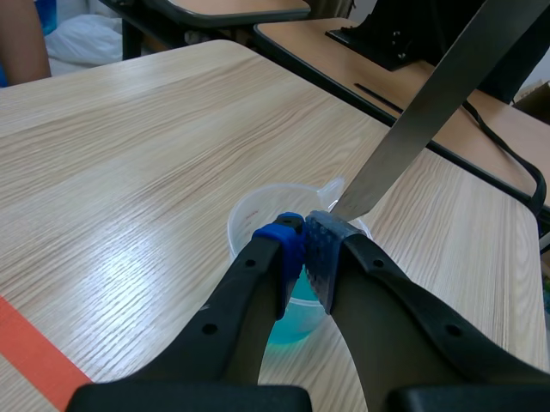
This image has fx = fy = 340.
In this image, the depth of the surface at (201, 160) is roughly 0.366 m.
The depth of the surface at (181, 298) is 0.256 m.
The z-distance from the camera to the surface at (60, 82) is 0.385 m.
From the viewpoint of this photo, the surface at (261, 263) is 0.090 m away.
